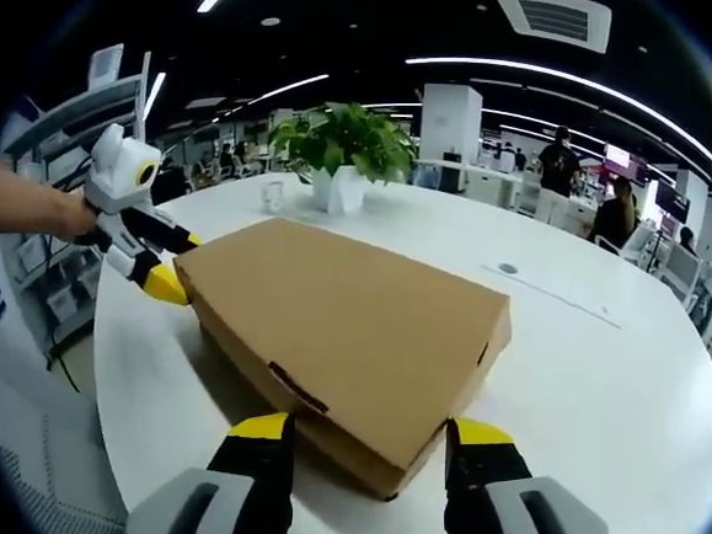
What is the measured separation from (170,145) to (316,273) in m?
6.96

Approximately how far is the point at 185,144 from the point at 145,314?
674.0cm

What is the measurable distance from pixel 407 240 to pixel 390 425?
0.45 metres

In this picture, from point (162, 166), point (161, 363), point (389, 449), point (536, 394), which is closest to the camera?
point (389, 449)

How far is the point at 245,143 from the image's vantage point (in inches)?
215.20

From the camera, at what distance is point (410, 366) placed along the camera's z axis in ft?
0.36

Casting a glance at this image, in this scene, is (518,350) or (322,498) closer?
(322,498)

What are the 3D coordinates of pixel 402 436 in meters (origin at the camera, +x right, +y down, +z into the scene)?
(0.017, 0.062, 0.080)

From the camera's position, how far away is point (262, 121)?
18.721 ft

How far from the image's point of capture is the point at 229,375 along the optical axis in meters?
0.21

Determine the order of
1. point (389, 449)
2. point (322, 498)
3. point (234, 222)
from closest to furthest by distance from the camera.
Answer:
point (389, 449) → point (322, 498) → point (234, 222)

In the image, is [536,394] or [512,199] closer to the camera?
[536,394]

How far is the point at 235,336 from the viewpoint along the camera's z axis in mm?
133

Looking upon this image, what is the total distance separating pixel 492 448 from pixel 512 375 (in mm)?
183

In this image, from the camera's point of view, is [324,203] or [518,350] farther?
[324,203]

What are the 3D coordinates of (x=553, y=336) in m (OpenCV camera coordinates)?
(0.253, 0.082, 0.254)

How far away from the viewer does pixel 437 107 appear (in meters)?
4.57

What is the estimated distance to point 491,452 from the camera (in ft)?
0.21

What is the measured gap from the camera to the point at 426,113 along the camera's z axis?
15.649 feet

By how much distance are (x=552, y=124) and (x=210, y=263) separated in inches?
272.49

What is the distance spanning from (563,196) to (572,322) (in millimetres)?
2563

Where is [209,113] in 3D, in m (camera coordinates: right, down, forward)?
(-3.641, -3.926, 4.913)

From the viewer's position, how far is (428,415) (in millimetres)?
88
